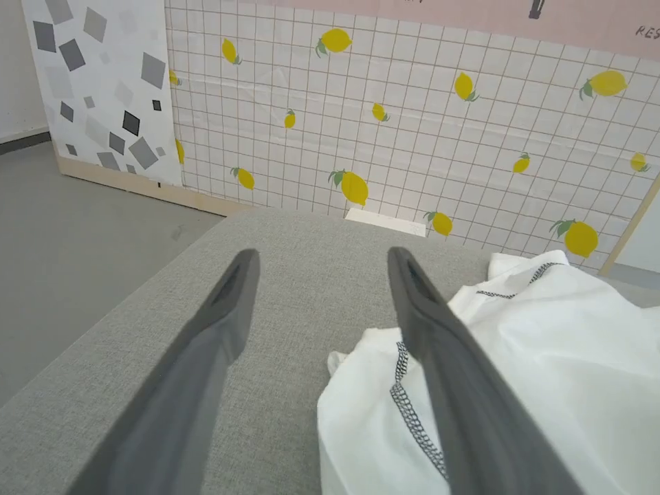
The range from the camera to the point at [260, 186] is 1032 mm.
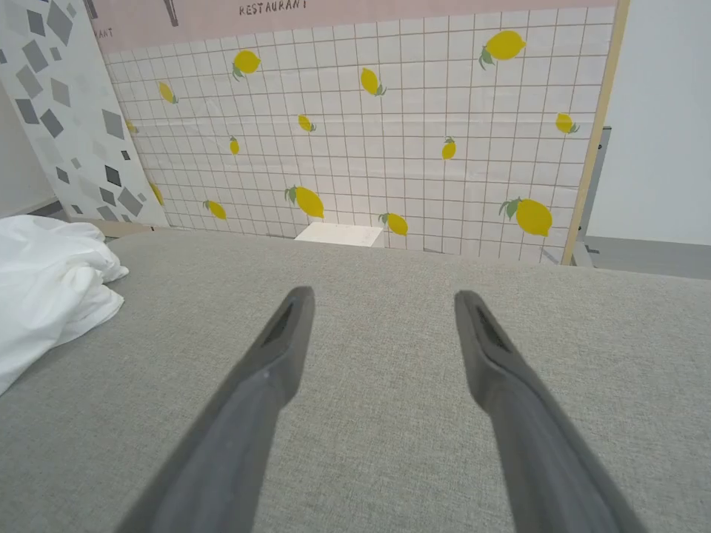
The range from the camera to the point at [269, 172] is 1028 mm.
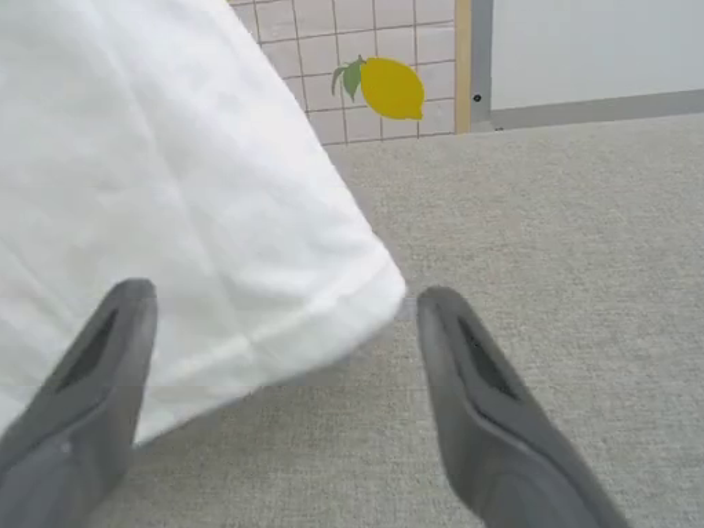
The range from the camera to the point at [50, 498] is 69 mm.
